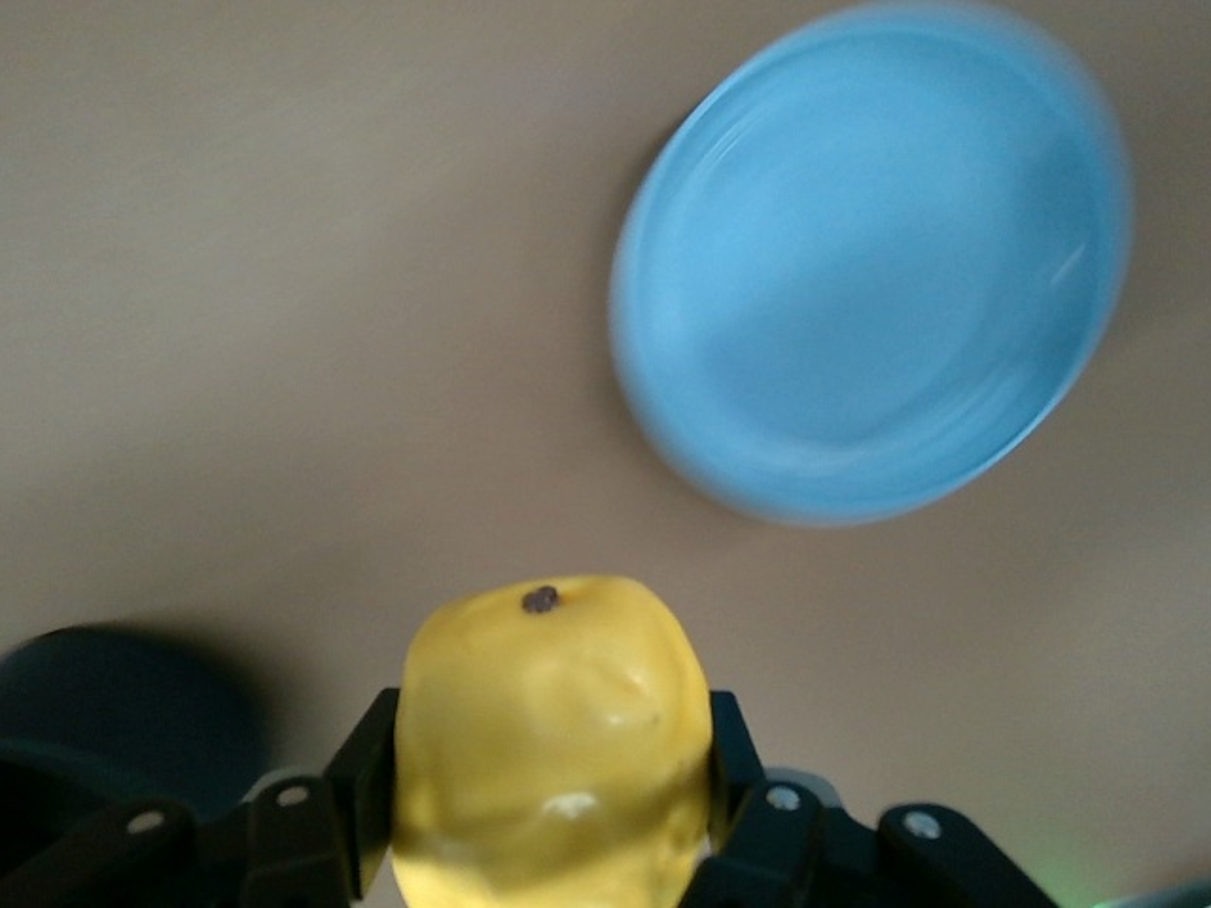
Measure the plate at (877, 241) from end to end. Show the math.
True size ≈ 20.0 cm
Endpoints: (708, 97), (1036, 425)
Size in pixels = √((1036 − 708)² + (425 − 97)²) = 464 px
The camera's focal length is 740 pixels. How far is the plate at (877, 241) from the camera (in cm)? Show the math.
Distance = focal length × true size ÷ size in pixels = 740 × 20.0 ÷ 464 = 31.9 cm
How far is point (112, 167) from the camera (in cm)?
29.1
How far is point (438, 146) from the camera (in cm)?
29.2
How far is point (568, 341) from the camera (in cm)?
32.5
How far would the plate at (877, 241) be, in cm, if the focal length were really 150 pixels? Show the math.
Distance = focal length × true size ÷ size in pixels = 150 × 20.0 ÷ 464 = 6.5 cm
